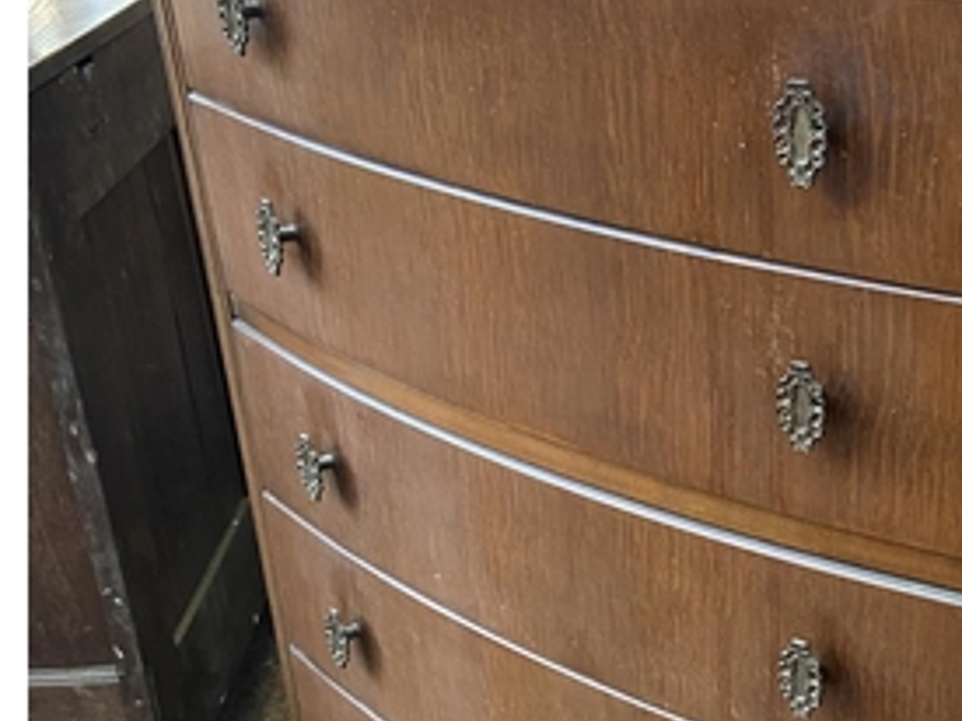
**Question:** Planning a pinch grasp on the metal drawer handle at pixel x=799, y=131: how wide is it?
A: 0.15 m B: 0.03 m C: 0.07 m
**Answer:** B: 0.03 m

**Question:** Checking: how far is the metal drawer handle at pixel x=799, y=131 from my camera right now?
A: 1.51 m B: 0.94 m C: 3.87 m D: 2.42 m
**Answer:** A: 1.51 m

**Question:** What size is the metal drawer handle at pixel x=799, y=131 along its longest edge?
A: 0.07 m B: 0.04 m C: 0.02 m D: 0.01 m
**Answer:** A: 0.07 m

